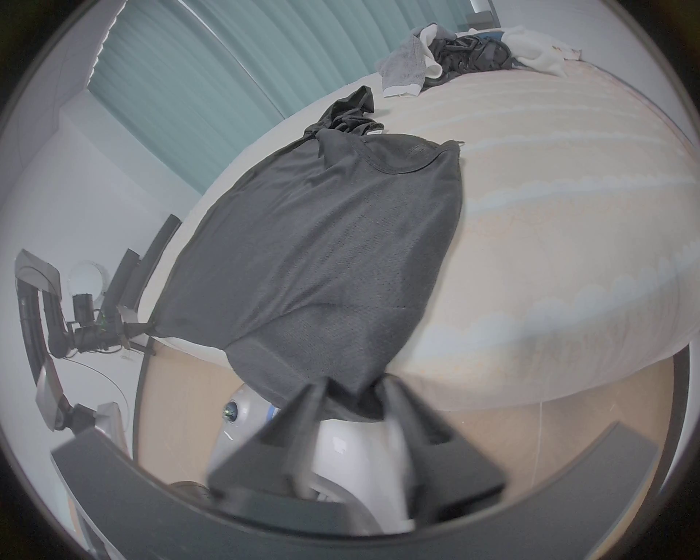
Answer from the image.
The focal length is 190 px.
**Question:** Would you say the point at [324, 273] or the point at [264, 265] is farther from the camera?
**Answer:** The point at [264, 265]

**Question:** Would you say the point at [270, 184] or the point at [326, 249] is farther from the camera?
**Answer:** The point at [270, 184]

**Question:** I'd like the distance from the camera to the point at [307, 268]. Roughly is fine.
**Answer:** 15 centimeters

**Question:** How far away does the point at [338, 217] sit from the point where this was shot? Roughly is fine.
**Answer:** 16 centimeters

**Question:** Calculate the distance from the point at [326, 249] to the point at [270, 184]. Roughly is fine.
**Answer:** 25 centimeters

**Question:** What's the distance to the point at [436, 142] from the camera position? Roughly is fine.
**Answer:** 15 centimeters

